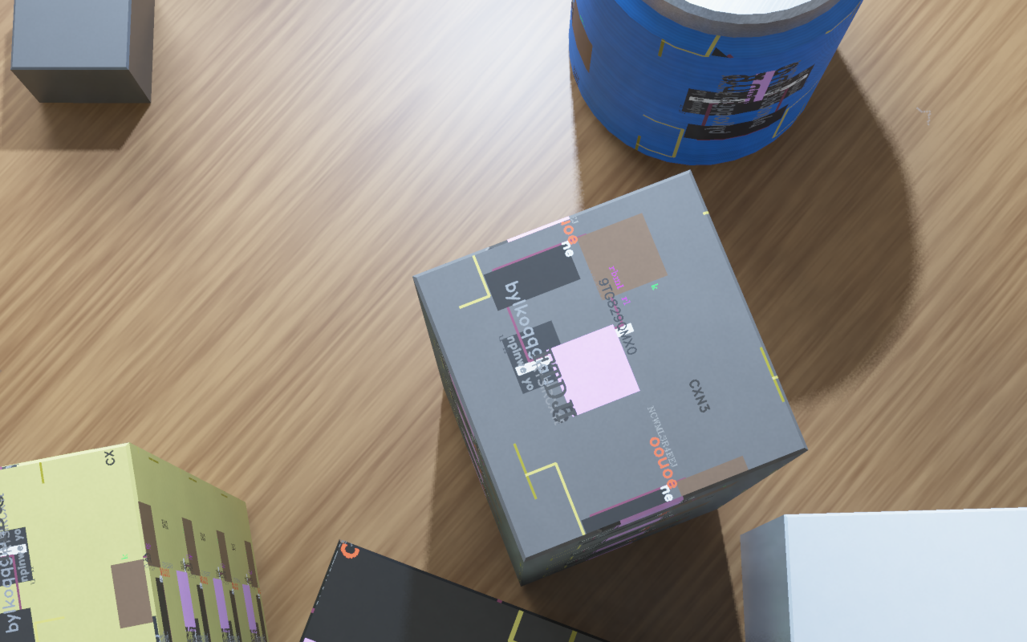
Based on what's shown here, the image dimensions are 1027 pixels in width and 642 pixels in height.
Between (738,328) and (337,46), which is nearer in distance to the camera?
(738,328)

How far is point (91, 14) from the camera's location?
0.59 m

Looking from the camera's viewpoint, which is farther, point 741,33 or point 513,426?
point 741,33

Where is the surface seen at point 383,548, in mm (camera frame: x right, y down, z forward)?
(-43, 74, 594)

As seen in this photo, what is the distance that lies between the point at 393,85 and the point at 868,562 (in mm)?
237

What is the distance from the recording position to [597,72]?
1.874 ft

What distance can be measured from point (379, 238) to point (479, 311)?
0.656 ft

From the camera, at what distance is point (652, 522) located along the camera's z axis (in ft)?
1.58

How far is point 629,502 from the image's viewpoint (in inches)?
16.13

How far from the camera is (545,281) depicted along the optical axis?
418 mm

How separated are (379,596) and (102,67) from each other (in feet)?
0.65

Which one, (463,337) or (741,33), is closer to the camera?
(463,337)

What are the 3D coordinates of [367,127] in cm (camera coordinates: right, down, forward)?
(-4.9, -6.6, 61.9)

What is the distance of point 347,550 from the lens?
518mm

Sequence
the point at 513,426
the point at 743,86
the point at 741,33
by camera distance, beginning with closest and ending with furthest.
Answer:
the point at 513,426
the point at 741,33
the point at 743,86

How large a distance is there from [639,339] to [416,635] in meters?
0.14

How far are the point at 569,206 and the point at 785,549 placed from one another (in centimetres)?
16.4

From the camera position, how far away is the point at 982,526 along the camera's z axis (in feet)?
1.63

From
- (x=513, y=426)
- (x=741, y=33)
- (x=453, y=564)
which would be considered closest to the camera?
(x=513, y=426)

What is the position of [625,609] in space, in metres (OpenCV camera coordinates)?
(0.036, 0.094, 0.591)

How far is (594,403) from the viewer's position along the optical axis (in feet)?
1.36

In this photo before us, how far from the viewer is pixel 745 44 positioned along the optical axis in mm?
496

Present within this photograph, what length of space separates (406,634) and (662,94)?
0.17 m
